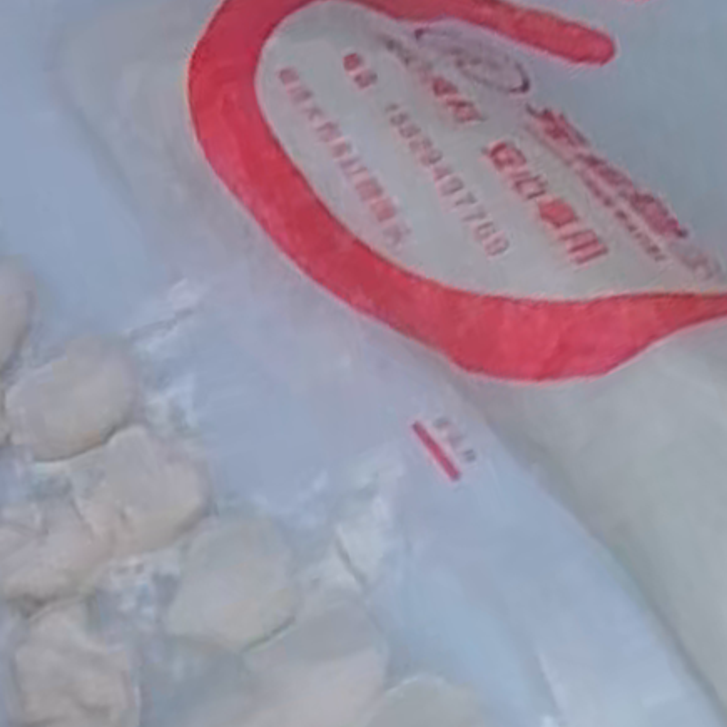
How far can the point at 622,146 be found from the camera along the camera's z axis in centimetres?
55.8

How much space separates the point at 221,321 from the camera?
51.7cm

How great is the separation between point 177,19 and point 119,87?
38 millimetres

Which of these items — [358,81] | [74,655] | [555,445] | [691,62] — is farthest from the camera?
[691,62]

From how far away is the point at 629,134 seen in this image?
56.5 cm

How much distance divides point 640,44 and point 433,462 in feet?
0.787

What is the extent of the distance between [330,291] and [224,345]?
0.045 m

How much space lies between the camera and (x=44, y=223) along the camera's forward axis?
21.51 inches

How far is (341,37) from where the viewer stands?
1.754ft

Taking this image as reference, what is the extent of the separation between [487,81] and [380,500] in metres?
0.185

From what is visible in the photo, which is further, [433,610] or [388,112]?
[388,112]

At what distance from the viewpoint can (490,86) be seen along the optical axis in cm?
54.7

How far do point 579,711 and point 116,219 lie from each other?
261mm

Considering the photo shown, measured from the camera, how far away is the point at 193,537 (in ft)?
1.532

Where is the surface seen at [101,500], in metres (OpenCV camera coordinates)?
(-0.090, 0.047, 0.462)

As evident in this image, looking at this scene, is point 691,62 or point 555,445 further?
point 691,62

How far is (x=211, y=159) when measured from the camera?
20.66 inches

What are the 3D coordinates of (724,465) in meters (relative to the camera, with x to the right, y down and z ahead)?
(0.120, 0.034, 0.438)

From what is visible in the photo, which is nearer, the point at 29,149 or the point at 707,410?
the point at 707,410

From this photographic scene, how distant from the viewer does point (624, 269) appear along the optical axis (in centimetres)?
47.8

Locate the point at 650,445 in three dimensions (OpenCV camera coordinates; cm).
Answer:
(9.8, 2.8, 45.2)

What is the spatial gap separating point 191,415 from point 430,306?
0.097 m

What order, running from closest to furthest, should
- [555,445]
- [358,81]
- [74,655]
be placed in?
[74,655]
[555,445]
[358,81]
